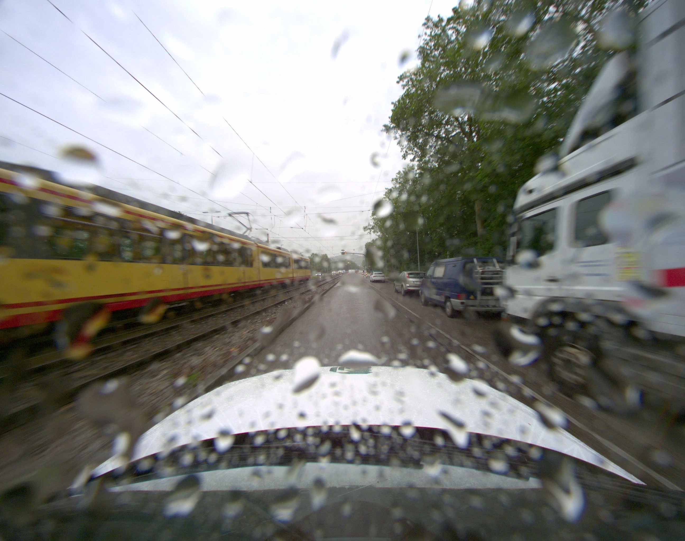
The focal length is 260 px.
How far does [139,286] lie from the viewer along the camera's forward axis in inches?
287

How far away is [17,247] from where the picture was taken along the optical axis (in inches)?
204

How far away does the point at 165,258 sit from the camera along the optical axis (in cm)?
915

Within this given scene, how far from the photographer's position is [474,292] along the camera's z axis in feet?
25.1

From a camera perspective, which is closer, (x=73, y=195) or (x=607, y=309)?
(x=607, y=309)

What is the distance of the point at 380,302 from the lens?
1228 centimetres

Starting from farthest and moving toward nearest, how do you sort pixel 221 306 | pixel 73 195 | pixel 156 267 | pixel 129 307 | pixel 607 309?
pixel 221 306 > pixel 156 267 > pixel 129 307 > pixel 73 195 > pixel 607 309

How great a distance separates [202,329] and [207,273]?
171 inches

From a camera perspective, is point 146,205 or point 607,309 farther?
point 146,205

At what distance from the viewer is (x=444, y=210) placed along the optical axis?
22.2m

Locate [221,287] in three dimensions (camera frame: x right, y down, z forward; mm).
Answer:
(-5855, 858, 11883)

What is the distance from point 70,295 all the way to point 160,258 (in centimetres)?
375

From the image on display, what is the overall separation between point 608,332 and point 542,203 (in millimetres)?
1830

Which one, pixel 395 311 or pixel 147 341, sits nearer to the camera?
pixel 147 341

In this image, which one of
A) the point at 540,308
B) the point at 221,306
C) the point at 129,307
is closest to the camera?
the point at 540,308

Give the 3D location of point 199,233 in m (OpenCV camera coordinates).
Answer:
(-6.00, -1.43, 10.43)

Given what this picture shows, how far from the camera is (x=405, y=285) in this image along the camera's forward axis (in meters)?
15.0

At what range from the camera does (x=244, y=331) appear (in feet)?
20.8

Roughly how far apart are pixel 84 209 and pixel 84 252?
97 cm

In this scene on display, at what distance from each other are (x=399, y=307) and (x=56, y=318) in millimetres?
9695

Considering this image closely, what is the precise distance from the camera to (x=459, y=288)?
7.68 m

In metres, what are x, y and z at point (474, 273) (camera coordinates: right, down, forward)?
(4.07, 0.13, 8.21)

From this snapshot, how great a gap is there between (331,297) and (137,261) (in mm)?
9371
